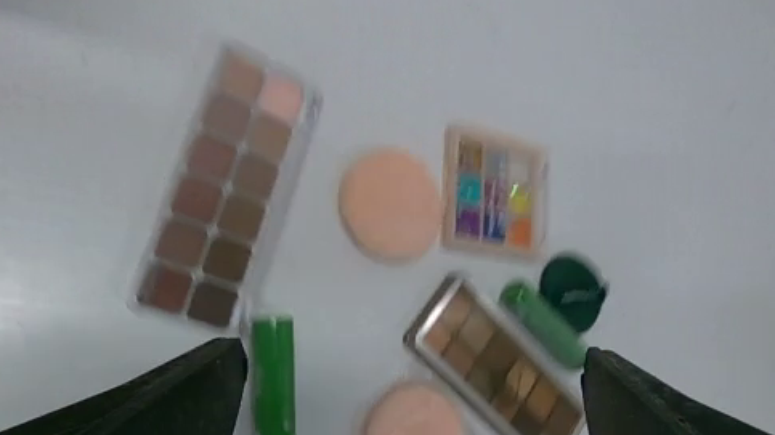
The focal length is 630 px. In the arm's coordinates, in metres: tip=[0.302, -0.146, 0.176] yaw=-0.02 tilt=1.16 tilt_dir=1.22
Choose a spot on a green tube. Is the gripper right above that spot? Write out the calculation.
Green tube: pixel (271, 331)
Going straight down, the gripper lands at: (207, 374)
Error right in the picture ~ 0.023 m
Error up in the picture ~ 0.019 m
Picture right, in the arm's axes = (cos(yaw), sin(yaw)) = (cos(-0.02), sin(-0.02)) = (1.000, -0.020)
Picture up, in the arm's axes = (-sin(yaw), cos(yaw)) = (0.020, 1.000)
Move = error right * picture right + error up * picture up = 0.023 * (1.000, -0.020) + 0.019 * (0.020, 1.000) = (0.023, 0.019) m
New position = tip + move = (0.302, -0.146) + (0.023, 0.019) = (0.325, -0.127) m
Distance to move = sqrt(0.023**2 + 0.019**2) = 0.030 m
Lined up (within 0.02 m)? 0.030 >= 0.02, so no
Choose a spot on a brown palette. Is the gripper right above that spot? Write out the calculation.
Brown palette: pixel (461, 334)
Going straight down, the gripper lands at: (207, 374)
Error right in the picture ~ 0.133 m
Error up in the picture ~ 0.025 m
Picture right, in the arm's axes = (cos(yaw), sin(yaw)) = (cos(-0.02), sin(-0.02)) = (1.000, -0.020)
Picture up, in the arm's axes = (-sin(yaw), cos(yaw)) = (0.020, 1.000)
Move = error right * picture right + error up * picture up = 0.133 * (1.000, -0.020) + 0.025 * (0.020, 1.000) = (0.134, 0.022) m
New position = tip + move = (0.302, -0.146) + (0.134, 0.022) = (0.436, -0.124) m
Distance to move = sqrt(0.134**2 + 0.022**2) = 0.136 m
Lined up (within 0.02 m)? 0.136 >= 0.02, so no
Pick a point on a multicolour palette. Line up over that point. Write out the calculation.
Multicolour palette: pixel (493, 170)
Going straight down, the gripper lands at: (207, 374)
Error right in the picture ~ 0.153 m
Error up in the picture ~ 0.123 m
Picture right, in the arm's axes = (cos(yaw), sin(yaw)) = (cos(-0.02), sin(-0.02)) = (1.000, -0.020)
Picture up, in the arm's axes = (-sin(yaw), cos(yaw)) = (0.020, 1.000)
Move = error right * picture right + error up * picture up = 0.153 * (1.000, -0.020) + 0.123 * (0.020, 1.000) = (0.155, 0.120) m
New position = tip + move = (0.302, -0.146) + (0.155, 0.120) = (0.457, -0.026) m
Distance to move = sqrt(0.155**2 + 0.120**2) = 0.196 m
Already lined up (within 0.02 m)? 0.196 >= 0.02, so no
